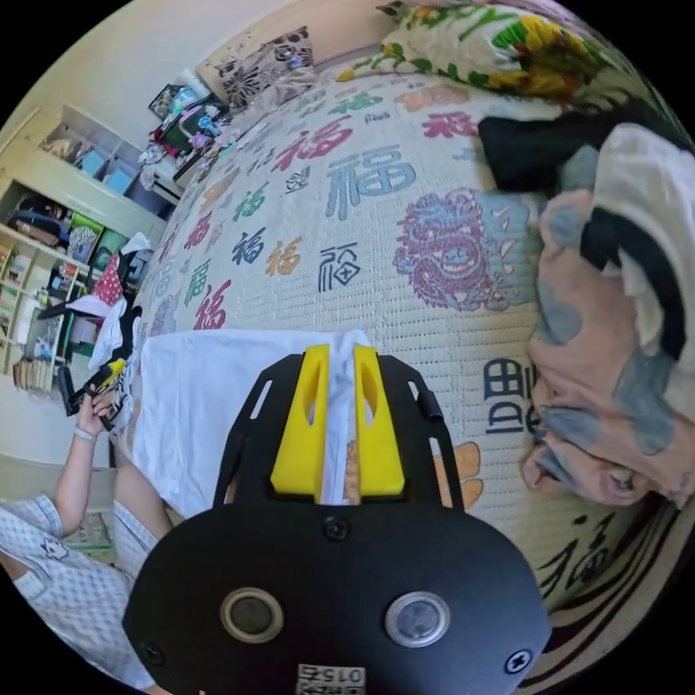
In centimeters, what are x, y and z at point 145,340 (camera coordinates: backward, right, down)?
(-44.1, -51.1, -2.0)

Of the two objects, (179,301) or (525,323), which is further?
(179,301)

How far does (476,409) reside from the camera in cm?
15.0

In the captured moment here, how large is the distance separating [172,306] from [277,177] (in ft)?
1.10

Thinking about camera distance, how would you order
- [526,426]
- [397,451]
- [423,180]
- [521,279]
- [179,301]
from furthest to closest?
[179,301], [423,180], [521,279], [526,426], [397,451]

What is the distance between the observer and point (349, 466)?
176 mm

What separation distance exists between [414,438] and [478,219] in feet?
0.71

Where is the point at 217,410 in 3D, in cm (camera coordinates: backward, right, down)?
(-25.8, -16.7, 7.9)

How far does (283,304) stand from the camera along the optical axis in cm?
24.8

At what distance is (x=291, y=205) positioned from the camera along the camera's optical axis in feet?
0.97

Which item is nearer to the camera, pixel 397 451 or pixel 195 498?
pixel 397 451

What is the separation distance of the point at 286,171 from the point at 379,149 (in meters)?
0.17

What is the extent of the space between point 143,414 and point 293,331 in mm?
449

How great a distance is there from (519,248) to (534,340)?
0.09 metres

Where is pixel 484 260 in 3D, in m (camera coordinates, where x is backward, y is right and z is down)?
(-0.171, 0.119, -0.076)

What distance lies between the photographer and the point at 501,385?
0.15 meters

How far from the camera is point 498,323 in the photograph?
15.7 centimetres

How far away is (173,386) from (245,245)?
26.7cm

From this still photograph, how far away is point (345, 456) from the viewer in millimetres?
180

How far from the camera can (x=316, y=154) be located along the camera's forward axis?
310mm

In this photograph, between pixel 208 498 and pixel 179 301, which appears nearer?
pixel 208 498

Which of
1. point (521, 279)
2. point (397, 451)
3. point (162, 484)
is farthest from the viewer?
point (162, 484)

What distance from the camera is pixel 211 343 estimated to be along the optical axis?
11.49 inches
